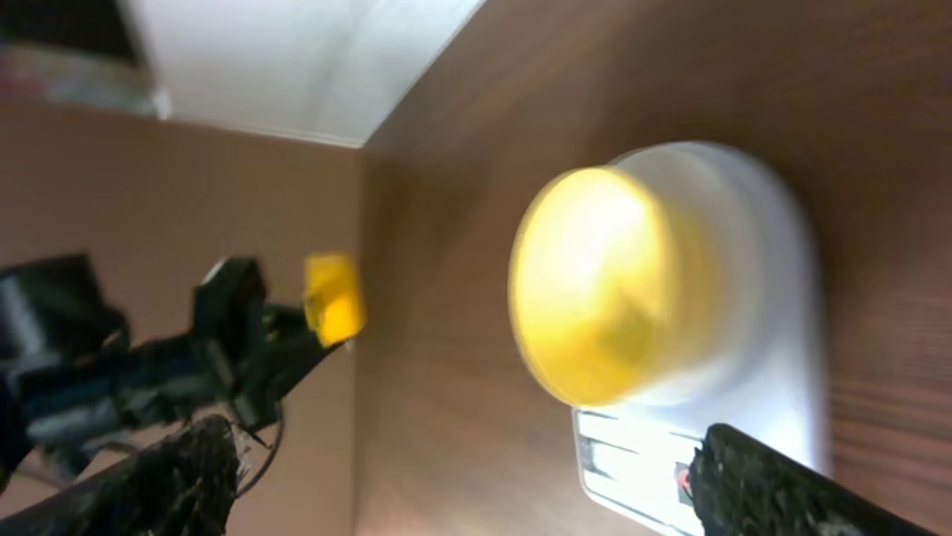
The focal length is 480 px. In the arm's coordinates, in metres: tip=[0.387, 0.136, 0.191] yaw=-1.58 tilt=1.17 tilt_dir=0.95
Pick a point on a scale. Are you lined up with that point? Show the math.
Scale: at (751, 387)
Where the gripper would land if it went straight down: (933, 392)
Gap right in the picture ≈ -0.056 m
Gap up in the picture ≈ -0.003 m
Picture right, in the arm's axes = (cos(yaw), sin(yaw)) = (cos(-1.58), sin(-1.58)) = (-0.009, -1.000)
Picture up, in the arm's axes = (-sin(yaw), cos(yaw)) = (1.000, -0.009)
Move = gap right × picture right + gap up × picture up = -0.056 × (-0.009, -1.000) + (-0.003) × (1.000, -0.009) = (-0.002, 0.056) m
Goal = tip + move = (0.387, 0.136) + (-0.002, 0.056) = (0.385, 0.192) m
Distance to move = √((-0.002)² + 0.056²) = 0.056 m
Lined up (within 0.02 m)? 0.056 ≥ 0.02, so no
